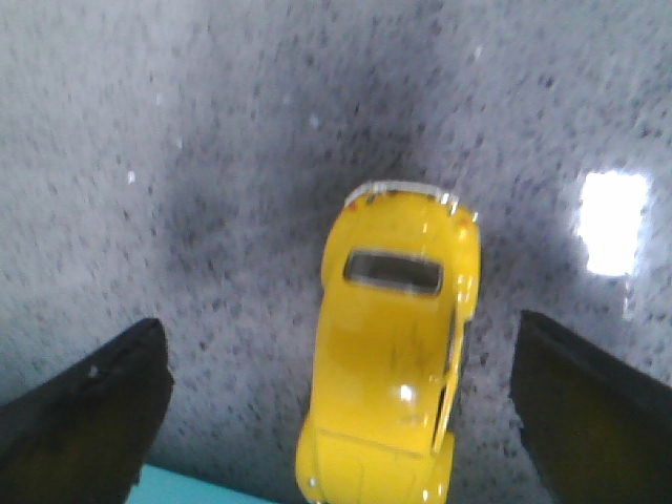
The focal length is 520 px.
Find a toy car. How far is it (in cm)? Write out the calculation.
Location: (402, 251)
Edge pixels: (316, 336), (462, 356)
Apparent size = √((462 − 316)² + (356 − 336)²) = 147 px
Physical size ≈ 3.5 cm
Distance = focal length × physical size ÷ apparent size = 520 × 3.5 ÷ 147 = 12.4 cm
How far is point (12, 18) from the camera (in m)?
0.192
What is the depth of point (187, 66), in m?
0.176
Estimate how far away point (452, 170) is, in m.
0.155
